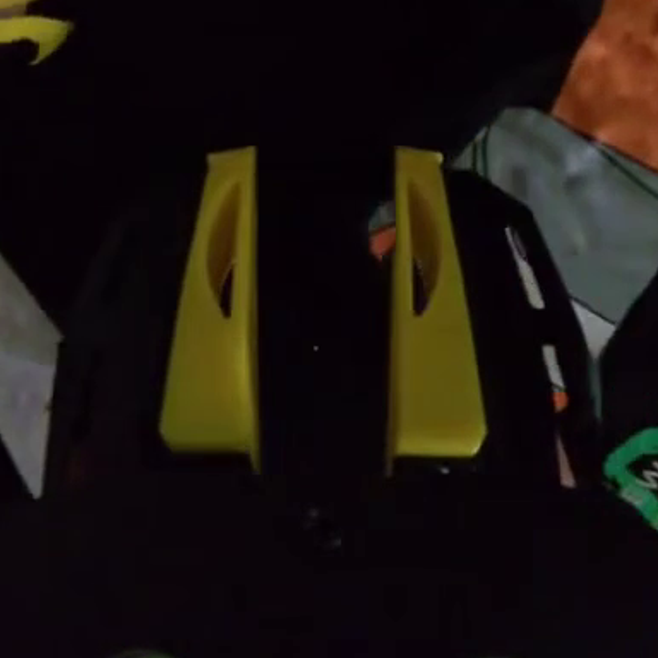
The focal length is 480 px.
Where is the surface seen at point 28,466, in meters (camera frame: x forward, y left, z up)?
(0.348, 0.232, -0.126)

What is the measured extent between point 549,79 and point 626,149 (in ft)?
0.140

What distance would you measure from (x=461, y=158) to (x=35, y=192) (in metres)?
0.241

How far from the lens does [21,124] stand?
240 mm

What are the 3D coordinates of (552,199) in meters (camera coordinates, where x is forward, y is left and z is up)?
(0.178, -0.091, 0.047)

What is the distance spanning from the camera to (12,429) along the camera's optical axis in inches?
13.46

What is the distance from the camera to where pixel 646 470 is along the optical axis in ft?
0.639

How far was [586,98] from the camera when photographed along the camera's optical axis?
16.1 cm

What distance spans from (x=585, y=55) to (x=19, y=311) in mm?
364

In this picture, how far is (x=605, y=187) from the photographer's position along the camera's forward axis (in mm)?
169

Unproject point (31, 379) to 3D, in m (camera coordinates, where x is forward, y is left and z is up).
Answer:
(0.312, 0.207, -0.049)

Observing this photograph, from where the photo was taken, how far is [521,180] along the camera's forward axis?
0.179 metres

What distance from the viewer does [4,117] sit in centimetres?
24.3

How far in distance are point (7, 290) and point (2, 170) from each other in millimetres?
88

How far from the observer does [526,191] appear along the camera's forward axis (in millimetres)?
180

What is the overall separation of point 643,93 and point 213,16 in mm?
201

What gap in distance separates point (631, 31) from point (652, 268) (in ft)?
0.320

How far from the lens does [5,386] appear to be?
0.330m
